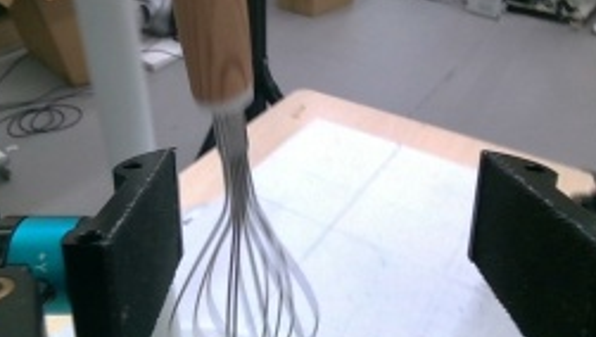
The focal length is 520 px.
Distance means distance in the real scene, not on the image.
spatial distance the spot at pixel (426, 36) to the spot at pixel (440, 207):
2.46 m
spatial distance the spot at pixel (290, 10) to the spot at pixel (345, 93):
1.10 m
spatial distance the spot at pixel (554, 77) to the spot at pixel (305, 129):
2.17 m
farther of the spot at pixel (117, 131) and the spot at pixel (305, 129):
the spot at pixel (305, 129)
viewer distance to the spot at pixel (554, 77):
2.48 m
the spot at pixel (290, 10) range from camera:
3.13 m
